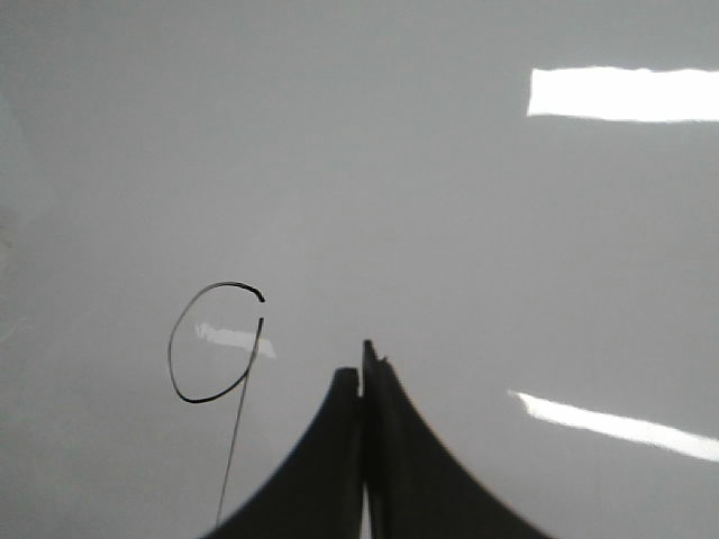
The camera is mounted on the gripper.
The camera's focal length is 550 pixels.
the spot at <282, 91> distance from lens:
18.8 in
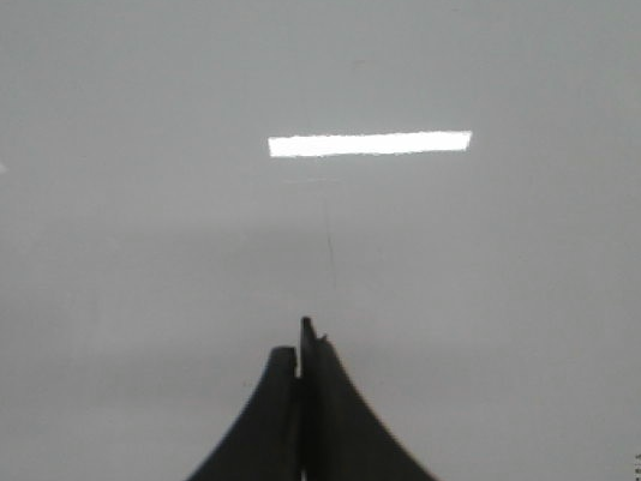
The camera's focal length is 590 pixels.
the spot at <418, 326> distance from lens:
12.6 in
